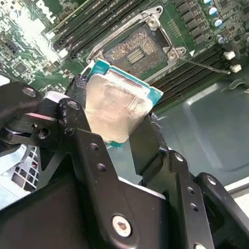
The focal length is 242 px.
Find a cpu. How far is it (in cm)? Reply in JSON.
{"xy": [113, 109], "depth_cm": 14.7}
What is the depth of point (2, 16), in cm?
26.4
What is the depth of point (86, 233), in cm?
6.3
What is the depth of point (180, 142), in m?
0.277
